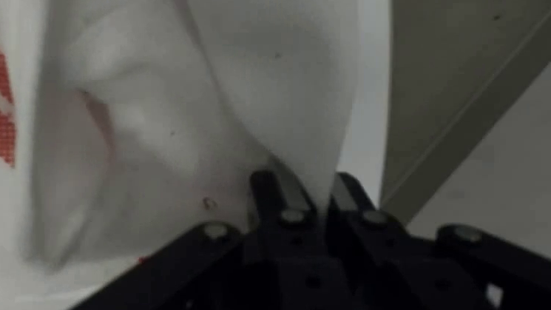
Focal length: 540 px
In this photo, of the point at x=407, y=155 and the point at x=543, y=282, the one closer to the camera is the point at x=543, y=282.
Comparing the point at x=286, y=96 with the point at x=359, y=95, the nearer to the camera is the point at x=286, y=96.
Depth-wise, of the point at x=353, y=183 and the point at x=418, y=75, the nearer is the point at x=353, y=183.
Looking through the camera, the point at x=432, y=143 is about 49.9 in away.
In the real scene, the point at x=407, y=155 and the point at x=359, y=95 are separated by 39.9 in, point to point.
